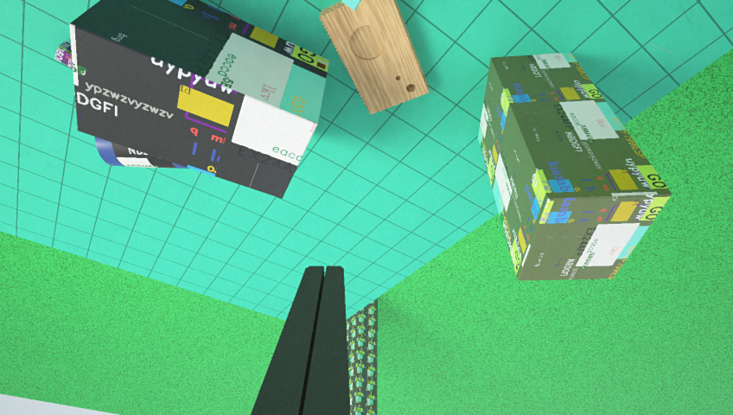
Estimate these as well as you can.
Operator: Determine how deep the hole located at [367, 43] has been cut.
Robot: 0.3 centimetres
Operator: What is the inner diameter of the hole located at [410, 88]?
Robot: 0.8 centimetres
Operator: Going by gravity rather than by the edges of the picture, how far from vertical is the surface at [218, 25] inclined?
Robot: 0°
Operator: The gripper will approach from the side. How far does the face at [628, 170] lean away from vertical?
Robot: 0°
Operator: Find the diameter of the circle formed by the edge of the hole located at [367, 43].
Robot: 2.9 centimetres
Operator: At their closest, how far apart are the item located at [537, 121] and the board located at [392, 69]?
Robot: 5.3 centimetres
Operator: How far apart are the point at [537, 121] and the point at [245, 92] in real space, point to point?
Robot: 20.3 centimetres
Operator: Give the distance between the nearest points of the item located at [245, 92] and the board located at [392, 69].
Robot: 1.4 centimetres
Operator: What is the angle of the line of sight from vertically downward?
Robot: 47°
